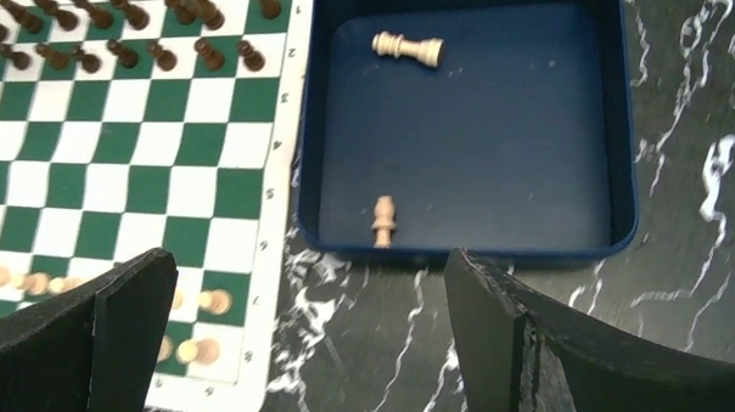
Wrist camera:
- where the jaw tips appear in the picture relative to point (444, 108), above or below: below
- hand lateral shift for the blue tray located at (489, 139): 11 cm right
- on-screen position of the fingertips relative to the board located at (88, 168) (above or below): below
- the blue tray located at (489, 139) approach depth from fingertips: 17 cm
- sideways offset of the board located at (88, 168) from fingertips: 18 cm left
